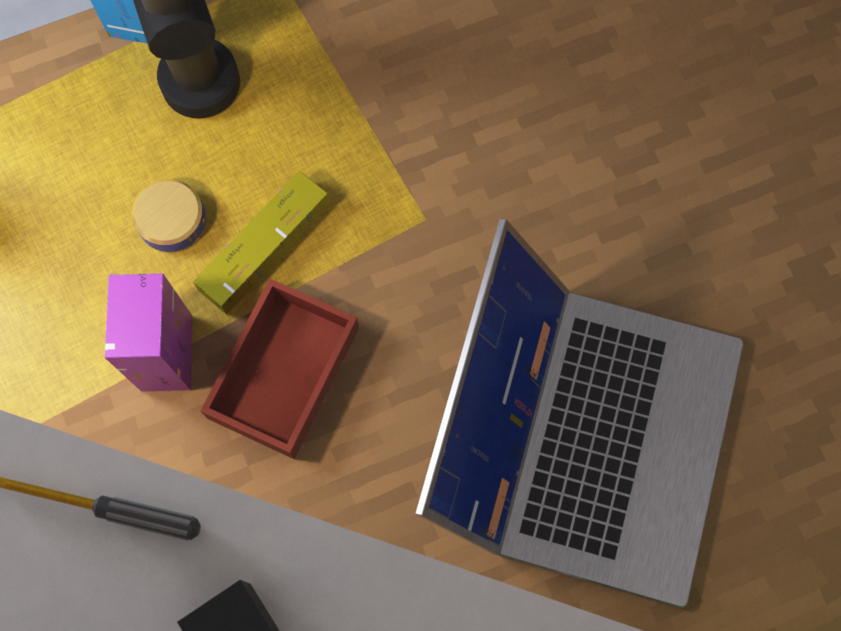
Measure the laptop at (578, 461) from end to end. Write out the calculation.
Physical size ≈ 32.3 cm
Edges: (548, 570), (623, 307)
Apparent size = √((623 - 548)² + (570 - 307)²) = 273 px
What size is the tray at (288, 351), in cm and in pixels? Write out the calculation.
Physical size ≈ 17.8 cm
Edges: (246, 437), (314, 298)
Apparent size = √((314 - 246)² + (437 - 298)²) = 155 px
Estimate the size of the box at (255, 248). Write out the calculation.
Physical size ≈ 19.0 cm
Edges: (208, 299), (316, 184)
Apparent size = √((316 - 208)² + (299 - 184)²) = 158 px
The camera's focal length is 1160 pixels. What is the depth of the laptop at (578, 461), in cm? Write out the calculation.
Distance = focal length · physical size / apparent size = 1160 · 32.3 / 273 = 137.2 cm
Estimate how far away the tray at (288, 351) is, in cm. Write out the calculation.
Distance = focal length · physical size / apparent size = 1160 · 17.8 / 155 = 133.2 cm
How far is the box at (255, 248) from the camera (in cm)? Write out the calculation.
Distance = focal length · physical size / apparent size = 1160 · 19.0 / 158 = 139.5 cm
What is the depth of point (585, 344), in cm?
137.4
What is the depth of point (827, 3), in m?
1.514
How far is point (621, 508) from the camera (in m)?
1.320
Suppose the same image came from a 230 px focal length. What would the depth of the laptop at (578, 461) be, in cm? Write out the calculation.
Distance = focal length · physical size / apparent size = 230 · 32.3 / 273 = 27.2 cm
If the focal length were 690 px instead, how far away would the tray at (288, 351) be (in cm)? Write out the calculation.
Distance = focal length · physical size / apparent size = 690 · 17.8 / 155 = 79.2 cm
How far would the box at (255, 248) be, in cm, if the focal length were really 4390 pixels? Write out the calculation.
Distance = focal length · physical size / apparent size = 4390 · 19.0 / 158 = 527.9 cm
